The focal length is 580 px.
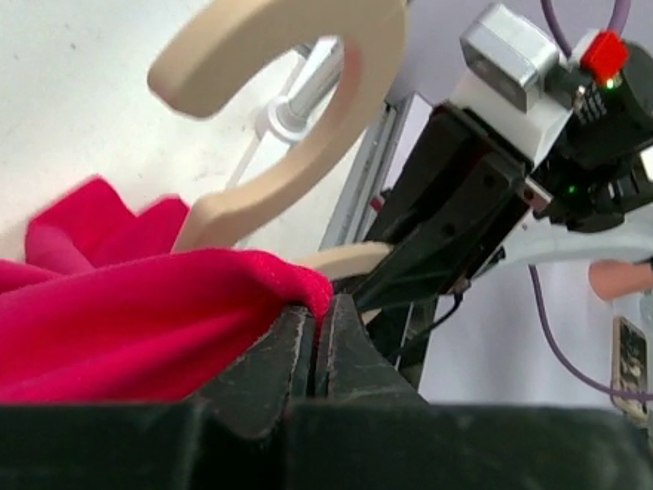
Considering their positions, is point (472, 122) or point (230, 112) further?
point (230, 112)

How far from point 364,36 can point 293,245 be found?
474 millimetres

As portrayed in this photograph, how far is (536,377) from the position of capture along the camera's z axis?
0.752m

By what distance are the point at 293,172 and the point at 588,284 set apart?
857 millimetres

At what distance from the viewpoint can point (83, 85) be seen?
531mm

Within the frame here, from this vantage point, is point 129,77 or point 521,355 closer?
point 129,77

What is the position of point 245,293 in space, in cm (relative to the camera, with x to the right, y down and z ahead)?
(-1.9, 1.2, 14.2)

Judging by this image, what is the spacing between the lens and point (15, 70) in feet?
1.639

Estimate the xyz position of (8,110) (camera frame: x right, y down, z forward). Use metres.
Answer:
(-0.262, -0.111, 0.484)

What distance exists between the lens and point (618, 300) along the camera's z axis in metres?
0.932

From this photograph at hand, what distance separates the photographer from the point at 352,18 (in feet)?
0.397

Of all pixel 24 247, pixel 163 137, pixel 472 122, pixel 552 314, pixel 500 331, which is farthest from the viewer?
pixel 552 314

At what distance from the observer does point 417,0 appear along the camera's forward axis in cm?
68.8

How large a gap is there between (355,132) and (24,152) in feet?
1.351

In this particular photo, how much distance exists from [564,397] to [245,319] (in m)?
0.739

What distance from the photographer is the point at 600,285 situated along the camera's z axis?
2.928 ft

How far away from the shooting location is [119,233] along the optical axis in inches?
19.12

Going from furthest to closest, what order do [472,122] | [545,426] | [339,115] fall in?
[472,122] → [339,115] → [545,426]

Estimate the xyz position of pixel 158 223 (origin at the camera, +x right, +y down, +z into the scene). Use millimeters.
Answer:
(-139, -18, 487)

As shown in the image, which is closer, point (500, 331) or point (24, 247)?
point (24, 247)

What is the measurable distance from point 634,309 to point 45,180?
0.894 metres

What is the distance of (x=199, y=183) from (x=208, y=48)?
0.477 metres

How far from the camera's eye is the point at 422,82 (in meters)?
0.781
